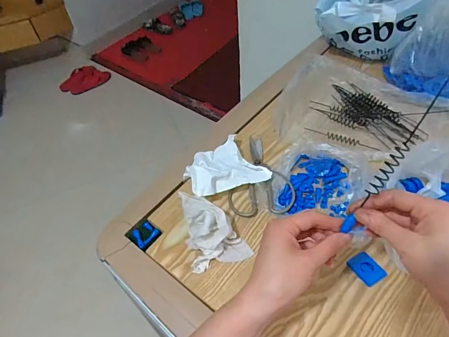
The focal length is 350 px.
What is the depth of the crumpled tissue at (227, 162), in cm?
60.0
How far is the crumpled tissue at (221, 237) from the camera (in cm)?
52.4
